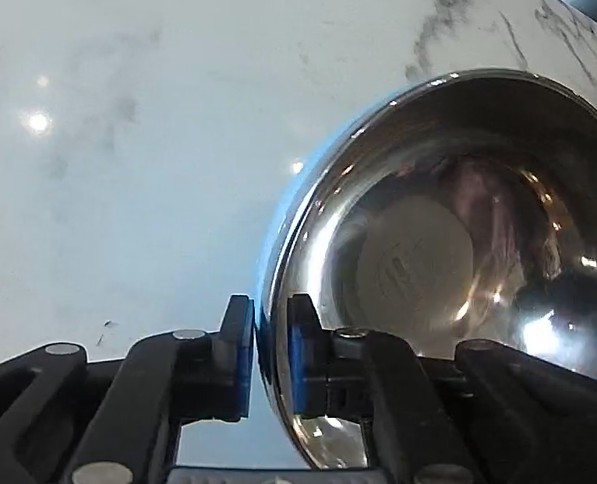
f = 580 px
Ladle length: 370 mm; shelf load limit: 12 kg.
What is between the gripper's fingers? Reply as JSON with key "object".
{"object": "rim of a metal bowl"}

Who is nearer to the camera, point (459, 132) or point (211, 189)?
point (459, 132)

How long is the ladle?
370 mm

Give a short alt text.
Robot gripper at a shiny bowl's edge on a marble surface

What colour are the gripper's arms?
The gripper's arms are black.

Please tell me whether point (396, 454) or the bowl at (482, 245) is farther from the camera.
the bowl at (482, 245)

